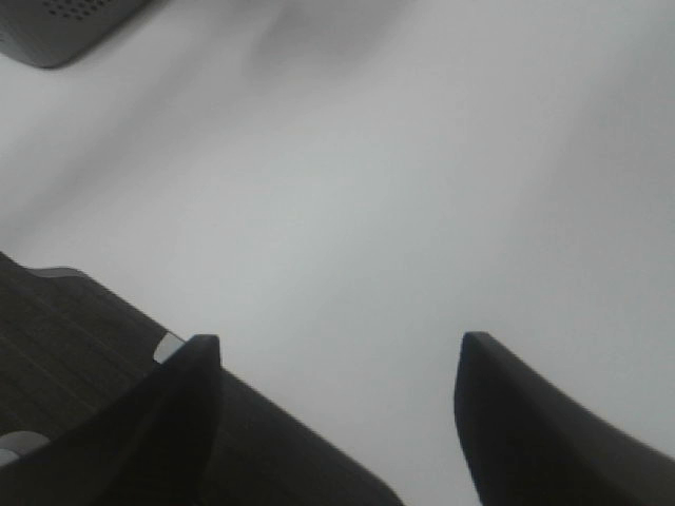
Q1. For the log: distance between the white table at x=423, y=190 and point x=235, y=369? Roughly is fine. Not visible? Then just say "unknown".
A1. My estimate is 20 centimeters.

